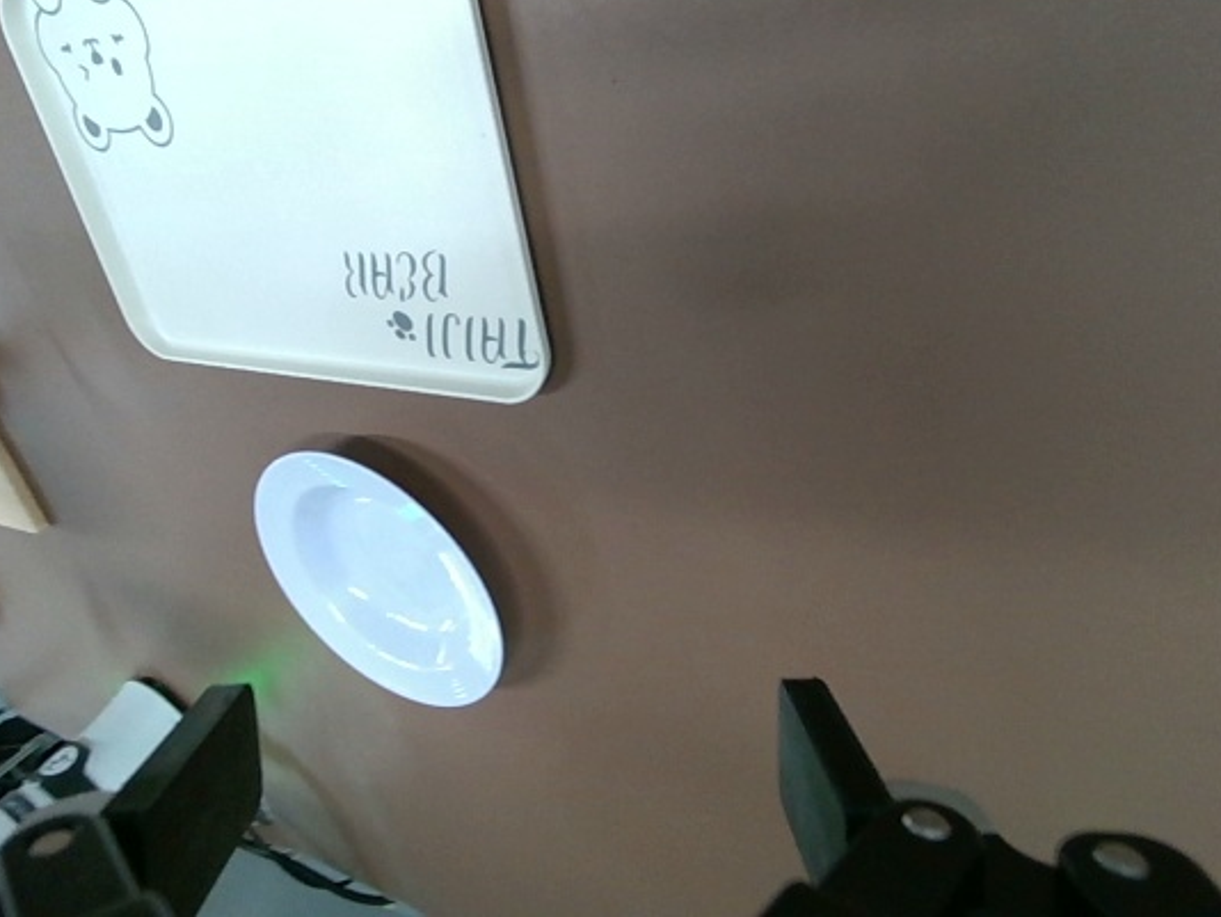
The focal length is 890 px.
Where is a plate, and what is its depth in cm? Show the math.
Location: (380, 579)
Endpoints: (267, 468), (490, 691)
Span in the image = sqrt((490 - 267)**2 + (691 - 468)**2) = 315 px
Actual span ~ 21.9 cm
Distance = focal length * actual span / span in the image = 890 * 21.9 / 315 = 61.9 cm
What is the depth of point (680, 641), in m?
0.536
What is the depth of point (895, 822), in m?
0.105
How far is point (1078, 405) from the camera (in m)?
0.350
